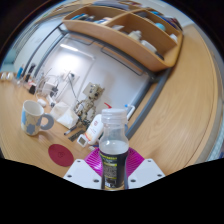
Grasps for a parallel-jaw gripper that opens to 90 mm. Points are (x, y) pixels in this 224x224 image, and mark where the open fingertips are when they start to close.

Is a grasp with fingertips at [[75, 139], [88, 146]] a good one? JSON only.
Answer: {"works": false, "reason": "blocked"}

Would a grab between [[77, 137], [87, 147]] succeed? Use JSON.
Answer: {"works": true}

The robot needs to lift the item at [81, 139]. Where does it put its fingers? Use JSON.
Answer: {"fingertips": [[76, 137], [87, 147]]}

